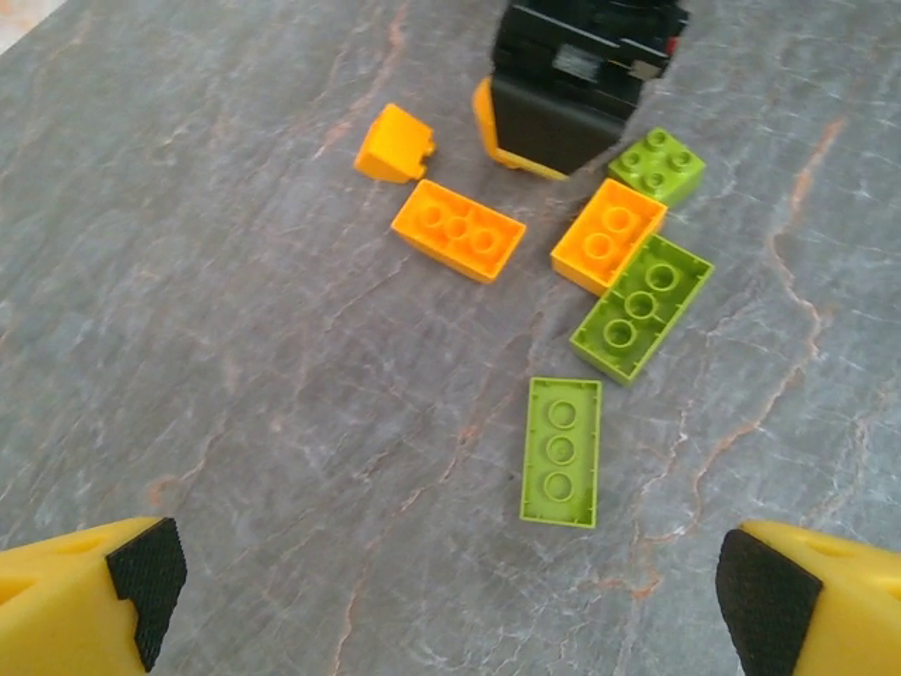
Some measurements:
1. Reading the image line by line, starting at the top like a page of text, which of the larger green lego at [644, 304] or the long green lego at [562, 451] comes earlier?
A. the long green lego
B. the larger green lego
B. the larger green lego
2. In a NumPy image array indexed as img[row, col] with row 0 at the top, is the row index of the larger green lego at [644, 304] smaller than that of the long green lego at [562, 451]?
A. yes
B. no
A. yes
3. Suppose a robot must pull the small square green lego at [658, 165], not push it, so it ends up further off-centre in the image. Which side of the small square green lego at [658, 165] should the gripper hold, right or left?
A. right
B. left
A. right
